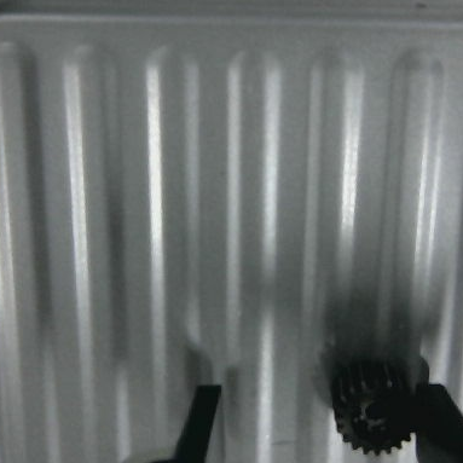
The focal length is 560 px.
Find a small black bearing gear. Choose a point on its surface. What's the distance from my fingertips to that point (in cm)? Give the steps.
Where the fingertips would meet: at (318, 415), depth ≈ 16.0 cm
Small black bearing gear: at (372, 399), depth ≈ 14.2 cm
Ahead = object depth − fingertip depth = 14.2 − 16.0 = -1.8 cm
Right of the fingertips ≈ 1.2 cm
Down from the fingertips ≈ -1.0 cm
Total distance = √(ahead² + right² + down²) = √((-1.8)² + 1.2² + (-1.0)²) = 2.4 cm
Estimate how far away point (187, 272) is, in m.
0.150
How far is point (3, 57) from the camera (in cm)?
14.1
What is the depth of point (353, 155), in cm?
14.2
